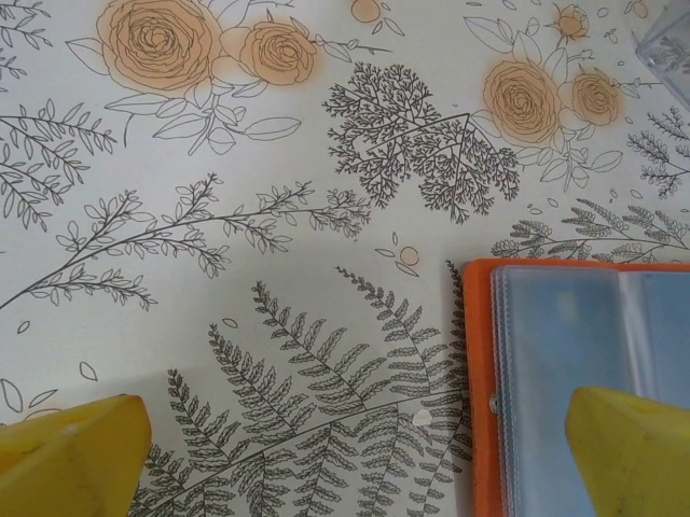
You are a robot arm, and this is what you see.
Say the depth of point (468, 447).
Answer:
roughly 152 millimetres
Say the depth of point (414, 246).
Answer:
roughly 159 millimetres
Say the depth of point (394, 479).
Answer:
roughly 143 millimetres
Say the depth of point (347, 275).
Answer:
roughly 150 millimetres
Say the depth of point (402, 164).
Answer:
roughly 163 millimetres
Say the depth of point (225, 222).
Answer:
roughly 142 millimetres
